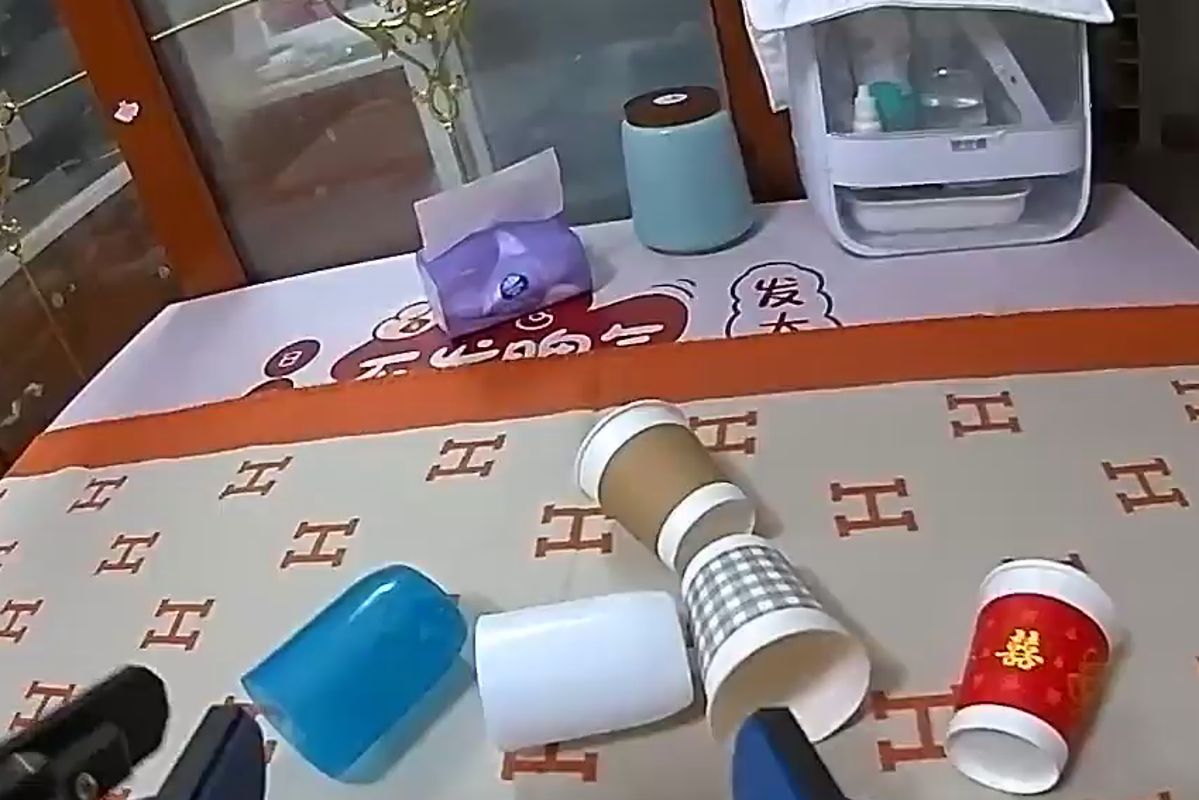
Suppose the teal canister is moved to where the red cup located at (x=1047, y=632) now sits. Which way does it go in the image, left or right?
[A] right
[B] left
[A] right
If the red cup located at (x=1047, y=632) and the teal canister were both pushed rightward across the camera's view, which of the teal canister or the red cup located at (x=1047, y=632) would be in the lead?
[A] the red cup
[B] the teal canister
[A] the red cup
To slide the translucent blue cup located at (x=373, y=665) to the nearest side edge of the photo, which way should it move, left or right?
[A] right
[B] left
[B] left
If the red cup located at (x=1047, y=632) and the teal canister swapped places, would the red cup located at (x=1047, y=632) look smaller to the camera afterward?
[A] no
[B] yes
[B] yes
